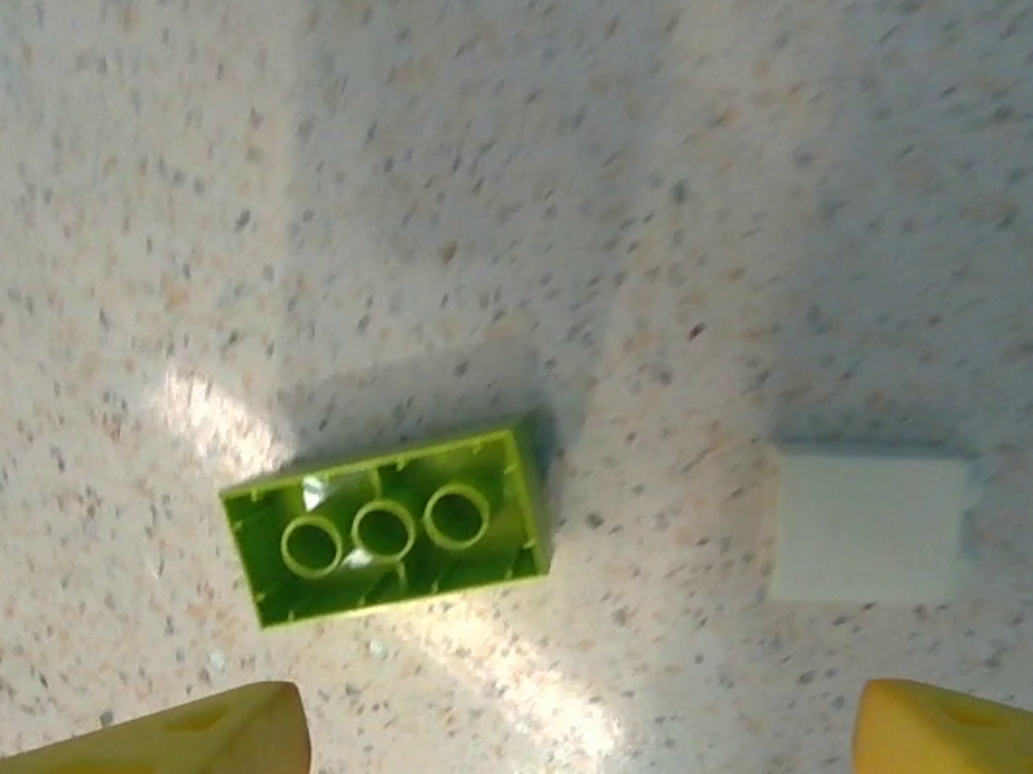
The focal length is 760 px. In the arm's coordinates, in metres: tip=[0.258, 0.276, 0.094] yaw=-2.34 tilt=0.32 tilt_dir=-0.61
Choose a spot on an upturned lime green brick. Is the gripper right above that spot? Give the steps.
Upturned lime green brick: pixel (389, 525)
Going straight down, the gripper lands at: (596, 538)
Error right in the picture ≈ -0.044 m
Error up in the picture ≈ 0.008 m
Picture right, in the arm's axes = (cos(yaw), sin(yaw)) = (cos(-2.34), sin(-2.34)) = (-0.696, -0.718)
Picture up, in the arm's axes = (-sin(yaw), cos(yaw)) = (0.718, -0.696)
Move = error right · picture right + error up · picture up = -0.044 · (-0.696, -0.718) + 0.008 · (0.718, -0.696) = (0.036, 0.026) m
New position = tip + move = (0.258, 0.276) + (0.036, 0.026) = (0.294, 0.302) m
Distance to move = √(0.036² + 0.026²) = 0.044 m
Lined up (within 0.02 m)? 0.044 ≥ 0.02, so no
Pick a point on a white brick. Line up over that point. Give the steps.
White brick: pixel (869, 525)
Going straight down, the gripper lands at: (596, 538)
Error right in the picture ≈ 0.057 m
Error up in the picture ≈ 0.008 m
Picture right, in the arm's axes = (cos(yaw), sin(yaw)) = (cos(-2.34), sin(-2.34)) = (-0.696, -0.718)
Picture up, in the arm's axes = (-sin(yaw), cos(yaw)) = (0.718, -0.696)
Move = error right · picture right + error up · picture up = 0.057 · (-0.696, -0.718) + 0.008 · (0.718, -0.696) = (-0.034, -0.046) m
New position = tip + move = (0.258, 0.276) + (-0.034, -0.046) = (0.224, 0.230) m
Distance to move = √((-0.034)² + (-0.046)²) = 0.057 m
Lined up before moving (within 0.02 m)? 0.057 ≥ 0.02, so no
